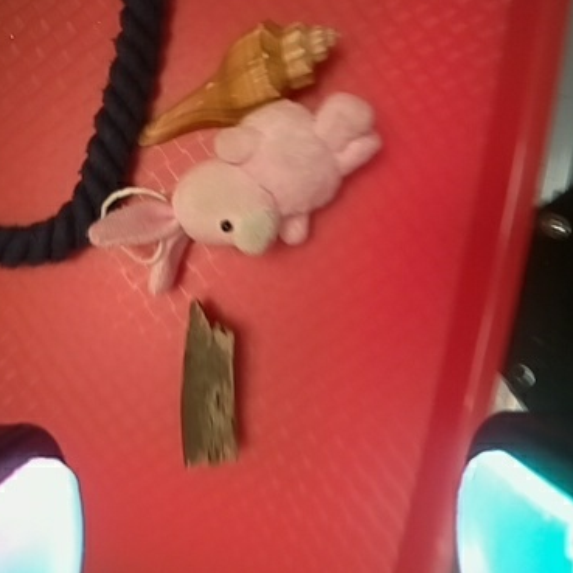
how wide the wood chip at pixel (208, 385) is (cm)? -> 2.2 centimetres.
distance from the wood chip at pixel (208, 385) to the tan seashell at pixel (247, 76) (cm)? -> 11.8 centimetres.
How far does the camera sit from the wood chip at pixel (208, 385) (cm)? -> 20.5 centimetres.
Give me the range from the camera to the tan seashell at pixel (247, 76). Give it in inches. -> 7.2 inches.
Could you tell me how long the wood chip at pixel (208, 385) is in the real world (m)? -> 0.063 metres.
